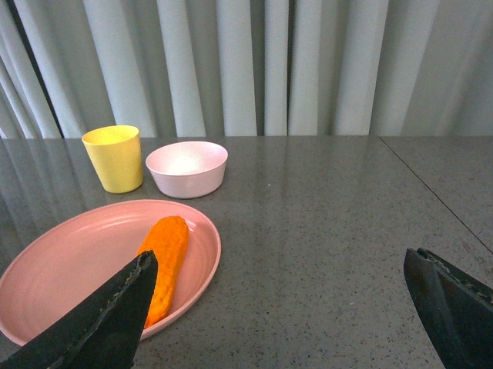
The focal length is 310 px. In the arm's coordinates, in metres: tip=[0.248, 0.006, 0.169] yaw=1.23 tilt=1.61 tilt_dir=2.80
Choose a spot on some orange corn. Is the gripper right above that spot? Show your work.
Orange corn: pixel (166, 238)
Going straight down, the gripper lands: below the image
Gap right in the image ≈ -0.092 m
Gap up in the image ≈ 0.168 m
Image right, in the arm's axes = (cos(yaw), sin(yaw)) = (cos(1.23), sin(1.23)) = (0.334, 0.942)
Image up, in the arm's axes = (-sin(yaw), cos(yaw)) = (-0.942, 0.334)
Move = gap right * image right + gap up * image up = -0.092 * (0.334, 0.942) + 0.168 * (-0.942, 0.334) = (-0.189, -0.031) m
Target = tip + move = (0.248, 0.006) + (-0.189, -0.031) = (0.059, -0.025) m
Distance to move = sqrt((-0.189)^2 + (-0.031)^2) = 0.192 m
Lined up (within 0.02 m)? 0.192 >= 0.02, so no
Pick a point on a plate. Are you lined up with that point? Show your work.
Plate: pixel (78, 255)
Going straight down, the gripper lands: below the image
Gap right in the image ≈ -0.196 m
Gap up in the image ≈ 0.180 m
Image right, in the arm's axes = (cos(yaw), sin(yaw)) = (cos(1.23), sin(1.23)) = (0.334, 0.942)
Image up, in the arm's axes = (-sin(yaw), cos(yaw)) = (-0.942, 0.334)
Move = gap right * image right + gap up * image up = -0.196 * (0.334, 0.942) + 0.180 * (-0.942, 0.334) = (-0.235, -0.125) m
Target = tip + move = (0.248, 0.006) + (-0.235, -0.125) = (0.013, -0.119) m
Distance to move = sqrt((-0.235)^2 + (-0.125)^2) = 0.266 m
Lined up (within 0.02 m)? 0.266 >= 0.02, so no
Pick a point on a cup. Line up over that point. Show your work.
Cup: pixel (113, 145)
Going straight down, the gripper lands: below the image
Gap right in the image ≈ -0.188 m
Gap up in the image ≈ 0.306 m
Image right, in the arm's axes = (cos(yaw), sin(yaw)) = (cos(1.23), sin(1.23)) = (0.334, 0.942)
Image up, in the arm's axes = (-sin(yaw), cos(yaw)) = (-0.942, 0.334)
Move = gap right * image right + gap up * image up = -0.188 * (0.334, 0.942) + 0.306 * (-0.942, 0.334) = (-0.351, -0.075) m
Target = tip + move = (0.248, 0.006) + (-0.351, -0.075) = (-0.103, -0.069) m
Distance to move = sqrt((-0.351)^2 + (-0.075)^2) = 0.359 m
Lined up to begin with (within 0.02 m)? 0.359 >= 0.02, so no
